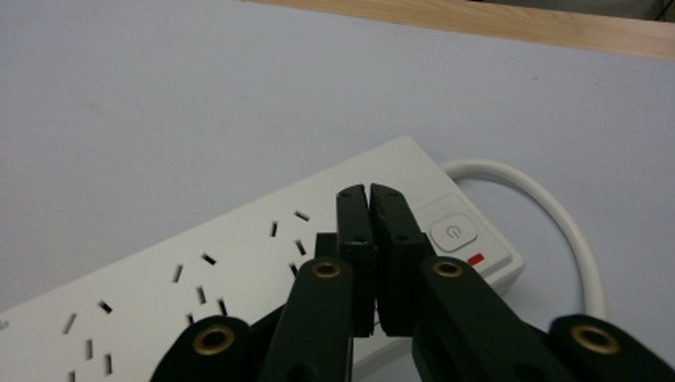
Give me the depth of pixel <330, 237>. Answer in mm. Reply in plain English.
The distance from the camera to pixel <330, 237> comes out to 90 mm.
distance pixel <497, 242> and pixel <330, 237>
Answer in mm. Reply in plain English.
A straight line from pixel <497, 242> to pixel <330, 237> would be 82 mm long.
Need the camera-distance difference: pixel <145, 69> minus pixel <351, 306>. Answer in mm. Reply in plain English.
From the camera, pixel <145, 69> is more distant than pixel <351, 306> by 224 mm.
